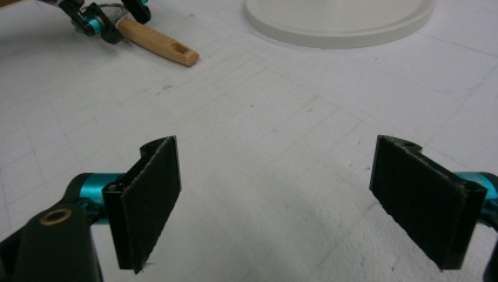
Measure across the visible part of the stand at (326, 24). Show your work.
True size: about 17.2 cm
Endpoints: (250, 24), (424, 24)
Size in pixels = 424 - 250 = 174 px
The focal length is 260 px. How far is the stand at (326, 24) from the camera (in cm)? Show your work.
Depth = focal length * true size / size in pixels = 260 * 17.2 / 174 = 25.7 cm
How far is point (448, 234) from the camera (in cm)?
6.6
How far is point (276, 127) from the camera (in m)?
0.18
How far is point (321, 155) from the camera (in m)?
0.16
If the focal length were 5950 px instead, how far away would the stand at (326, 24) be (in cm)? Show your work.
Depth = focal length * true size / size in pixels = 5950 * 17.2 / 174 = 588.2 cm
